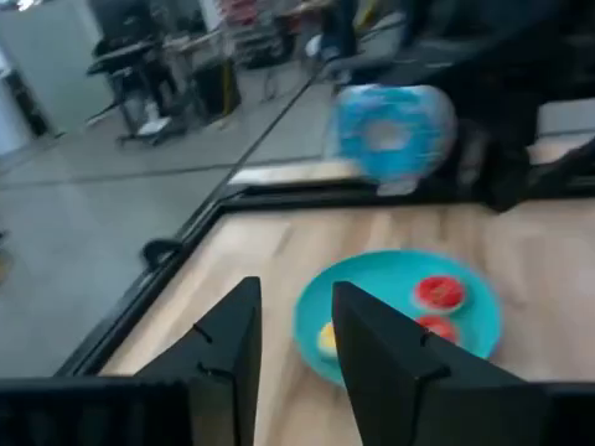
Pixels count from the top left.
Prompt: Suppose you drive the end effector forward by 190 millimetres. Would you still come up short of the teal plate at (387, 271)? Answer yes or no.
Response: Yes

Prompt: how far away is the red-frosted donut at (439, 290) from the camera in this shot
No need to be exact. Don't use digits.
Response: Four hundred thirteen millimetres

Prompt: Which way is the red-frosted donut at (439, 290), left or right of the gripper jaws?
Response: Right

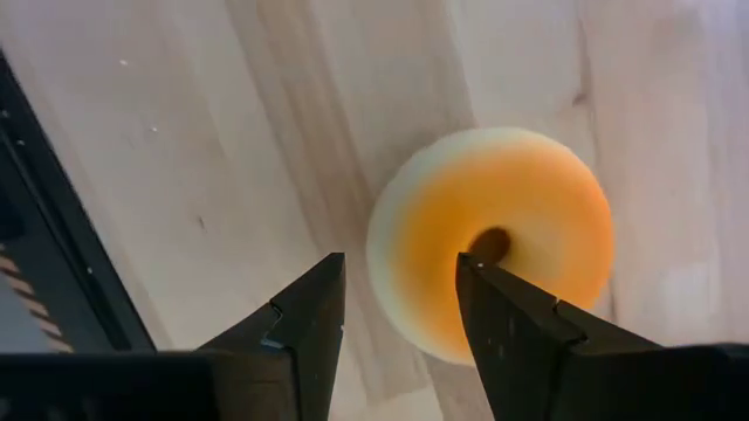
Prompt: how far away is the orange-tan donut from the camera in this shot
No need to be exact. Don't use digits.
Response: One hundred seventeen millimetres

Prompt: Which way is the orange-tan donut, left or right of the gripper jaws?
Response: Right

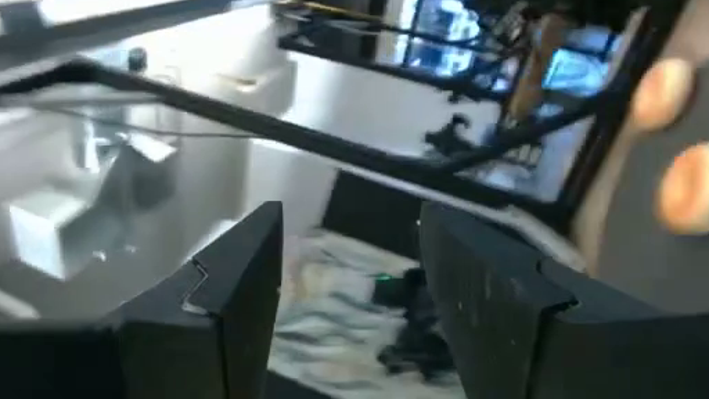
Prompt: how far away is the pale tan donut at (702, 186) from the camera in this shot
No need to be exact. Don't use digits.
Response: Three hundred eighty millimetres

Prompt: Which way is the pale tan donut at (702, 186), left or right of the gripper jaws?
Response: Right

